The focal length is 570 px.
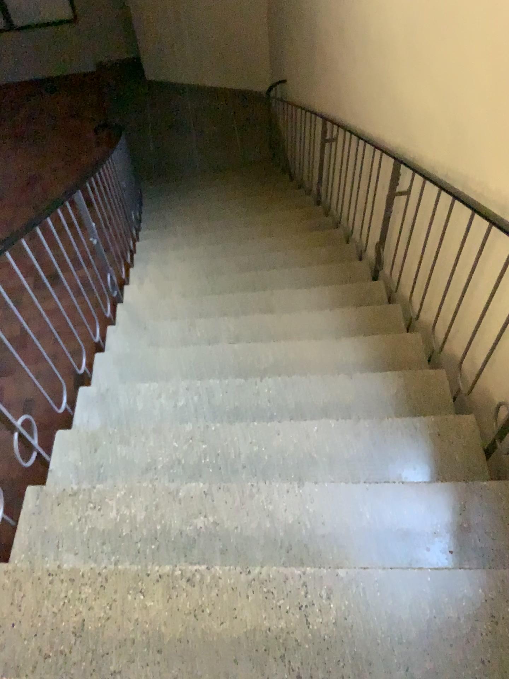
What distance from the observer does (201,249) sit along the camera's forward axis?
4.28 meters

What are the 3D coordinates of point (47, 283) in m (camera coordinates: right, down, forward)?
(-0.82, -0.19, 2.27)

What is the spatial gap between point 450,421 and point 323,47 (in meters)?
3.44

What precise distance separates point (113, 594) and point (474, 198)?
1.95 m

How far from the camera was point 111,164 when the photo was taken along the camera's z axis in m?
3.83

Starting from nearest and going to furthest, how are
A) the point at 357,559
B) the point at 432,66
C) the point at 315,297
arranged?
1. the point at 357,559
2. the point at 432,66
3. the point at 315,297

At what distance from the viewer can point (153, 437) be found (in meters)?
2.22

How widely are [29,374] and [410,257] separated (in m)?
1.93

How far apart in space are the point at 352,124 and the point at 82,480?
9.99 ft

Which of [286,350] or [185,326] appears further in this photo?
[185,326]

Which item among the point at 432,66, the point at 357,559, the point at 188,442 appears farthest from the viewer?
the point at 432,66

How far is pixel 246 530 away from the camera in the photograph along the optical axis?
5.75 ft

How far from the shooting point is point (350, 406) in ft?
7.72

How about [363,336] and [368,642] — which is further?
[363,336]

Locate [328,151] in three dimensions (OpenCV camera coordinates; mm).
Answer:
(616, -1480, 4637)

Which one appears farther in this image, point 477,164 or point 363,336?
point 363,336

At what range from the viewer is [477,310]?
2.37 m

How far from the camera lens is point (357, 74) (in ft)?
12.0

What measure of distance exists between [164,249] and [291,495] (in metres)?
2.80

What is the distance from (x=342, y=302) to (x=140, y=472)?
1669 mm

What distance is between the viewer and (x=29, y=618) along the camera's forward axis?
153 centimetres

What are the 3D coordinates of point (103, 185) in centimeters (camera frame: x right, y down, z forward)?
(-93, -91, 353)

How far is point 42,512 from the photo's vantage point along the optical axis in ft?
6.13
